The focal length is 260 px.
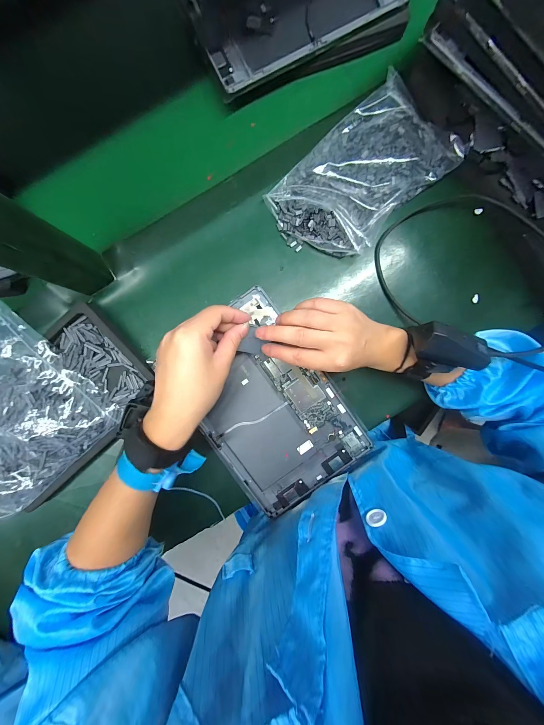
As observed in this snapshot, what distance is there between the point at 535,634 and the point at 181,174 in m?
0.51

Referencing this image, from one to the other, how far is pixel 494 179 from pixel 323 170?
0.693 ft

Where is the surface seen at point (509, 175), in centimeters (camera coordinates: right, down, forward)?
(28.3, -22.3, 30.7)

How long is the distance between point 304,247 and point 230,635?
1.346 ft

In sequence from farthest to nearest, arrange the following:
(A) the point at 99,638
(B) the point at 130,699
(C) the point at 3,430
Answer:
1. (C) the point at 3,430
2. (A) the point at 99,638
3. (B) the point at 130,699

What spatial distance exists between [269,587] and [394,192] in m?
0.46

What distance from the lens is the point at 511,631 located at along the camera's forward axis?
14.5cm

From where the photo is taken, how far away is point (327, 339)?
251 millimetres

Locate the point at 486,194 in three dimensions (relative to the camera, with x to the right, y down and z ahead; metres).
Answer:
(0.271, -0.212, 0.326)

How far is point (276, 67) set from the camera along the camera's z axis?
32.4 centimetres

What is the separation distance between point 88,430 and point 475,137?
1.983ft

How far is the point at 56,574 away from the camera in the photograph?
0.22 meters

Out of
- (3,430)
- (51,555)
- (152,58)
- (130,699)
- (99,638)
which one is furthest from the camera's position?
(152,58)

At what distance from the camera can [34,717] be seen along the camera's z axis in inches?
7.18

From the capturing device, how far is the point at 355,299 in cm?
35.7

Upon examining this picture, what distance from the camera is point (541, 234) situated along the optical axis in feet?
1.02

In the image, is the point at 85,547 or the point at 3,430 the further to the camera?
the point at 3,430

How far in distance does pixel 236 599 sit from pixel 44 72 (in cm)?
73.7

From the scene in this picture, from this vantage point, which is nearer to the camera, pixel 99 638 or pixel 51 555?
pixel 99 638

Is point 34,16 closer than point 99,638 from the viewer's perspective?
No

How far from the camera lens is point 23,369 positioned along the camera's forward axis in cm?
31.7

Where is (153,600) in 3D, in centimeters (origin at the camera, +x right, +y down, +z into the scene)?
(-11.2, 22.6, 24.6)

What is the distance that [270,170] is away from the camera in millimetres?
335
